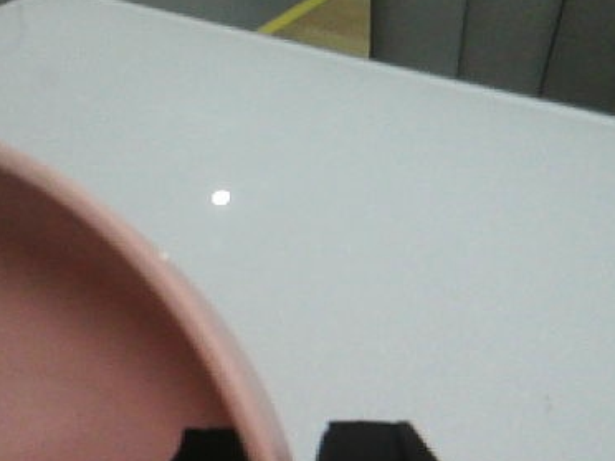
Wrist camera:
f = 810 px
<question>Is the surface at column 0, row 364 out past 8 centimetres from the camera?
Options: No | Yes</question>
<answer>Yes</answer>
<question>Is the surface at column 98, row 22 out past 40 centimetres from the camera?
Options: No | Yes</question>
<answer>Yes</answer>
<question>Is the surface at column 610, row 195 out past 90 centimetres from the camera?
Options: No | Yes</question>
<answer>No</answer>
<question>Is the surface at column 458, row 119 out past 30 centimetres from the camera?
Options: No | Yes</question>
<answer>Yes</answer>
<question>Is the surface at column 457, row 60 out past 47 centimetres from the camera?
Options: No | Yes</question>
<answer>Yes</answer>
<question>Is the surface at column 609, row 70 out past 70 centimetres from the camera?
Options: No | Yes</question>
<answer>Yes</answer>
